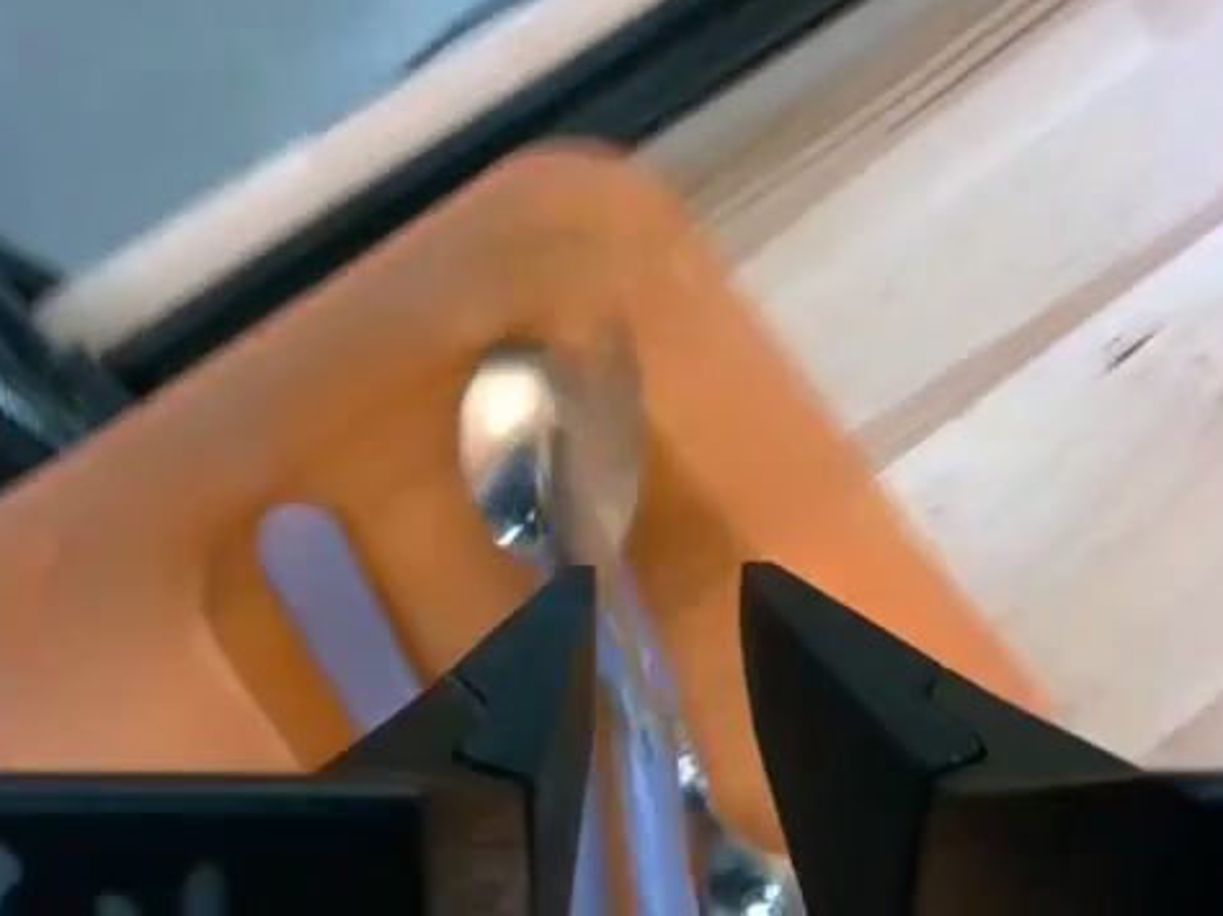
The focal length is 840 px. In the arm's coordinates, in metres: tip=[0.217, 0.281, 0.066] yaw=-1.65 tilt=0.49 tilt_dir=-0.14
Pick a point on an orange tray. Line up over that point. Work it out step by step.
Orange tray: pixel (158, 584)
Spot straight below the gripper: (639, 593)
Gap right in the picture: about -0.097 m
Gap up in the picture: about 0.002 m
Picture right, in the arm's axes = (cos(yaw), sin(yaw)) = (cos(-1.65), sin(-1.65)) = (-0.079, -0.997)
Picture up, in the arm's axes = (-sin(yaw), cos(yaw)) = (0.997, -0.079)
Move = gap right * picture right + gap up * picture up = -0.097 * (-0.079, -0.997) + 0.002 * (0.997, -0.079) = (0.010, 0.097) m
New position = tip + move = (0.217, 0.281) + (0.010, 0.097) = (0.227, 0.378) m
Length of the move = sqrt(0.010^2 + 0.097^2) = 0.098 m
Lined up to begin with (within 0.02 m)? 0.098 >= 0.02, so no
